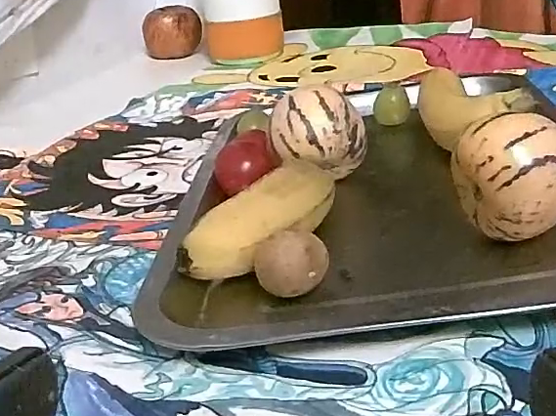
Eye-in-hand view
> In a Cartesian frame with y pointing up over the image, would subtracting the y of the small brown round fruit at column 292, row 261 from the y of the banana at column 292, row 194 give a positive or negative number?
positive
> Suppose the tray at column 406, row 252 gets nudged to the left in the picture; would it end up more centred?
yes
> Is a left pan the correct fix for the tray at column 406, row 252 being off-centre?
no
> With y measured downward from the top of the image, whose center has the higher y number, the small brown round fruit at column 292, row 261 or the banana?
the small brown round fruit
